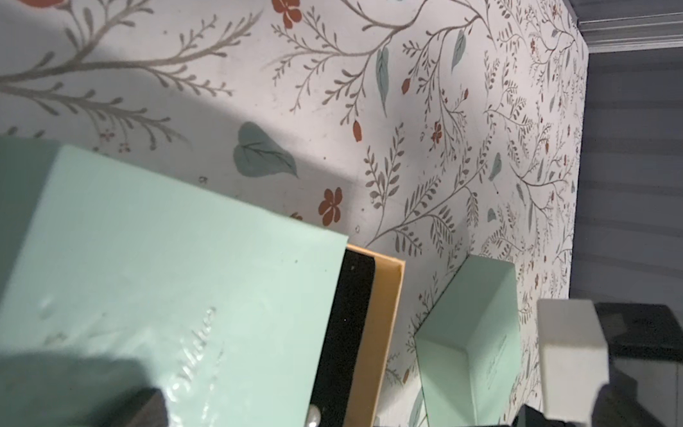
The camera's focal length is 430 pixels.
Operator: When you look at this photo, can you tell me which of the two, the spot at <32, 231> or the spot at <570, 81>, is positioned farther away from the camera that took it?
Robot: The spot at <570, 81>.
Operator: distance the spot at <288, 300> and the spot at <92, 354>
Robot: 5.2 centimetres.
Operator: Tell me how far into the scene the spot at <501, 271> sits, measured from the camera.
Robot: 30.9 centimetres.
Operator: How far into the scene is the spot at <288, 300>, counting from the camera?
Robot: 13.0 centimetres.
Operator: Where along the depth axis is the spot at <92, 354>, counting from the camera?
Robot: 8.9 centimetres.
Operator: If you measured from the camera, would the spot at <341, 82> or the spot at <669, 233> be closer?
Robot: The spot at <341, 82>.
